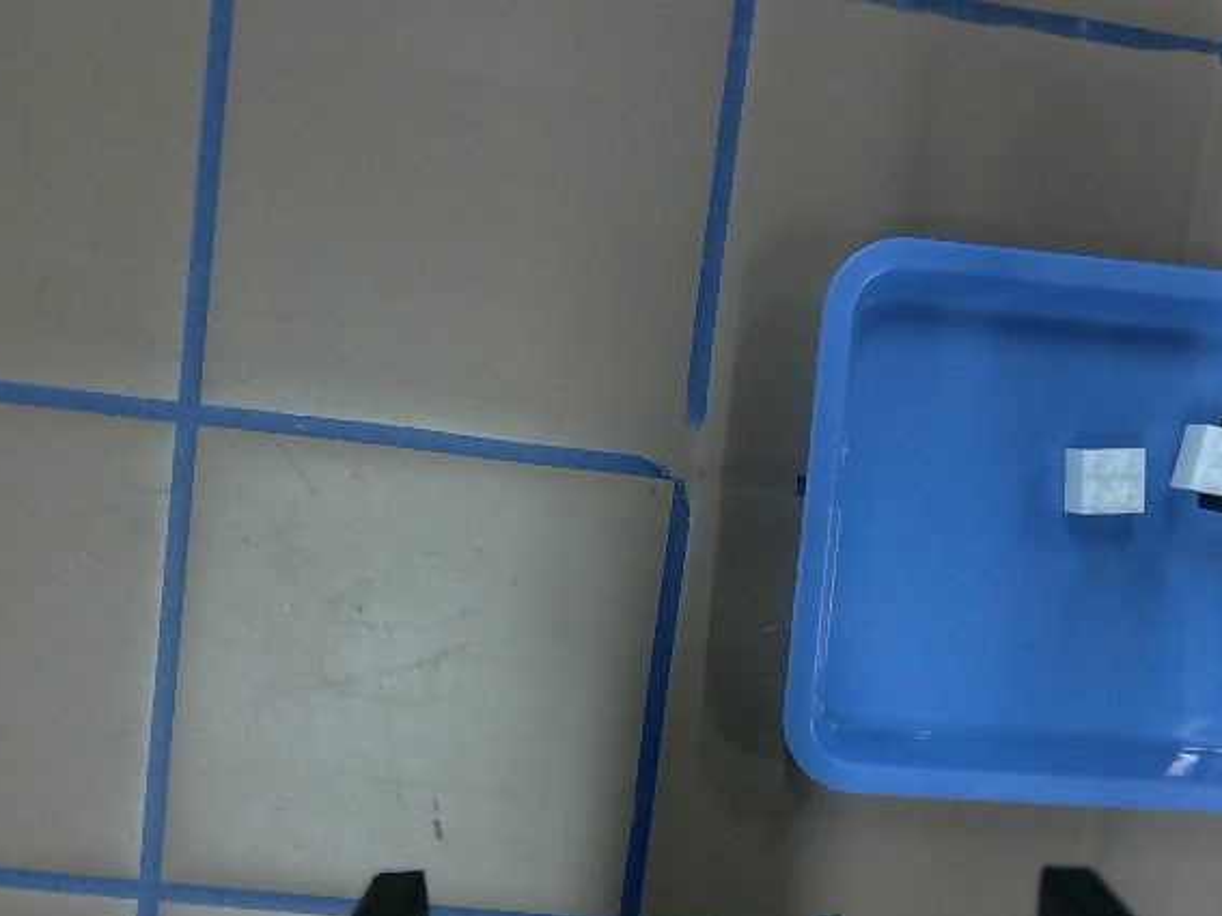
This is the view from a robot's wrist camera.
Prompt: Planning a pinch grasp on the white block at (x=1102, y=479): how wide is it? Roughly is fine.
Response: 35 mm

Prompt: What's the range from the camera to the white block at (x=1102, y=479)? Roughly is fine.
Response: 477 mm

